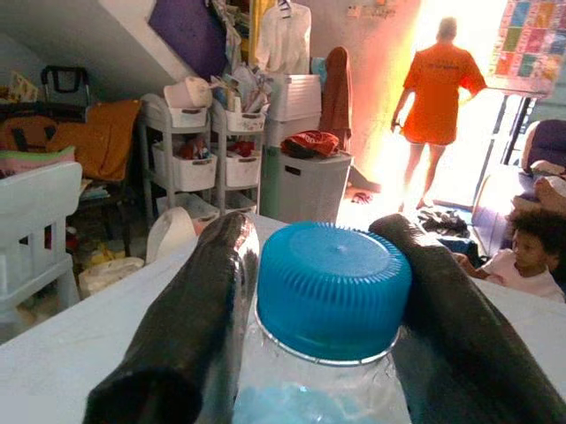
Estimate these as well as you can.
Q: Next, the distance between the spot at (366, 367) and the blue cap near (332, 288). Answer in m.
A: Approx. 0.022 m.
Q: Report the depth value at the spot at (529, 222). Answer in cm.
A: Approx. 106.5 cm.
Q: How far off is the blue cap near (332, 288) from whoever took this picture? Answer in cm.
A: Approx. 6.3 cm.
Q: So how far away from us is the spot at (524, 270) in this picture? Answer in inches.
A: Approx. 42.0 in.
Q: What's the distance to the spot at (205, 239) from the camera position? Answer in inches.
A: Approx. 3.0 in.
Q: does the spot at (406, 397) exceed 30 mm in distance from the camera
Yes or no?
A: Yes.
